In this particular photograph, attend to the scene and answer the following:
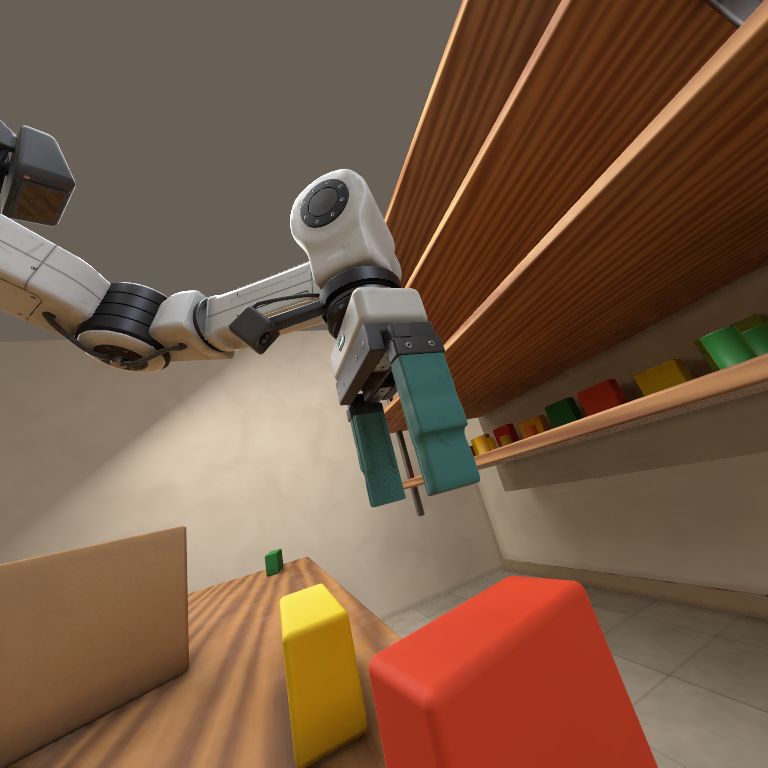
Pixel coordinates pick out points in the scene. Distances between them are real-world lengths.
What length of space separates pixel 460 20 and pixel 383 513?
294.5 centimetres

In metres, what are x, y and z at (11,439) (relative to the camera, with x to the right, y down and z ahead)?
(-2.678, 0.399, 2.189)

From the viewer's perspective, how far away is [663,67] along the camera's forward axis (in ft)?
2.48

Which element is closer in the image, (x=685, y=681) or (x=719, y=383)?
(x=719, y=383)

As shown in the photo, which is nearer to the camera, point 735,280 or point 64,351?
point 735,280

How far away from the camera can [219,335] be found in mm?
377

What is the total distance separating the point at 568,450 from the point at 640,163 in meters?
1.76

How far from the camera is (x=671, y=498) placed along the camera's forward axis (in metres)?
1.67

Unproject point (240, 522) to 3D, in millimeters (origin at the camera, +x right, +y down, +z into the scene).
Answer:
(-1138, 1098, 2415)

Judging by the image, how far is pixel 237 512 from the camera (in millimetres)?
2436

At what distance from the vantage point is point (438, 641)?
0.16m

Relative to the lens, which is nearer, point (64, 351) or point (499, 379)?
point (499, 379)

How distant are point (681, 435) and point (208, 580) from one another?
9.875 ft

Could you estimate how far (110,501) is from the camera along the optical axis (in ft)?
7.28

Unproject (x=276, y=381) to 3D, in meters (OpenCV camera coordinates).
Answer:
(-1.050, -0.024, 2.975)

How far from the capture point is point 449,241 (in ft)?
3.70

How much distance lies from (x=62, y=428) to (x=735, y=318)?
4.03 meters

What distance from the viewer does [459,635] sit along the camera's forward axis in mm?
163

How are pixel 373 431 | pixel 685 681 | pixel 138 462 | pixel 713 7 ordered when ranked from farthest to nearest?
pixel 138 462
pixel 685 681
pixel 713 7
pixel 373 431

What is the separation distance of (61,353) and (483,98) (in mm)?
3411

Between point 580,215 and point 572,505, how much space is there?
223.3 cm

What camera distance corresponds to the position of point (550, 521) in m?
2.41

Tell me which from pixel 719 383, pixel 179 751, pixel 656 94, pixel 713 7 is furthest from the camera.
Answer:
pixel 656 94
